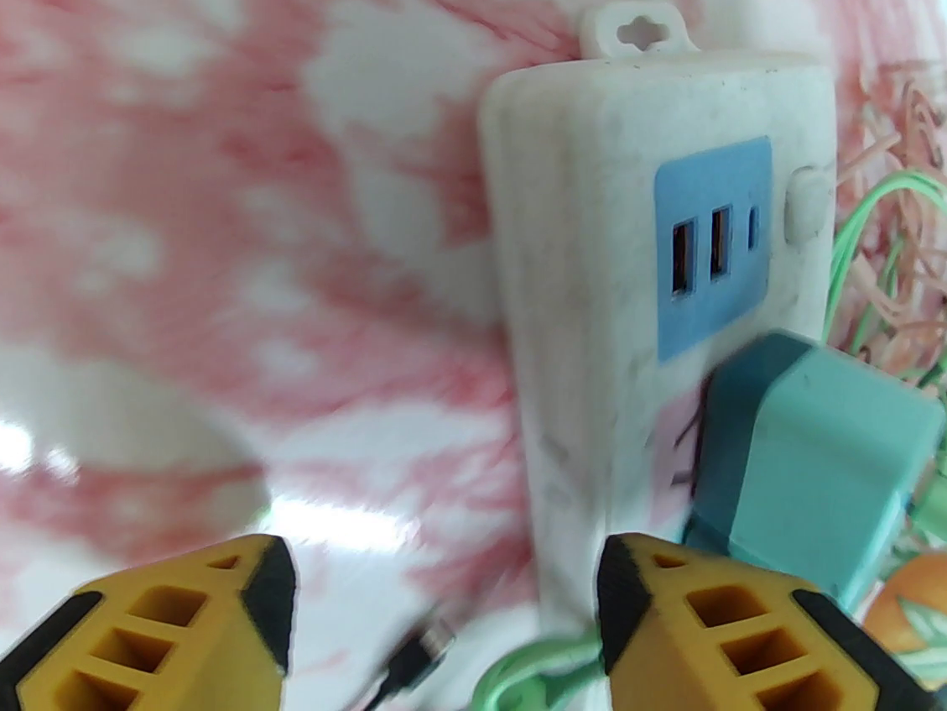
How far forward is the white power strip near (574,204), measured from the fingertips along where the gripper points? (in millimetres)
around 9 millimetres
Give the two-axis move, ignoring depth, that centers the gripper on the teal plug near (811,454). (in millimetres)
right 64 millimetres, up 25 millimetres
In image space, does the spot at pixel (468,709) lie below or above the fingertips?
below
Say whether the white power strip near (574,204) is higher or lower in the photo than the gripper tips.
higher
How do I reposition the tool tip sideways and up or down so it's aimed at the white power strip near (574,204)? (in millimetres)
right 23 millimetres, up 58 millimetres
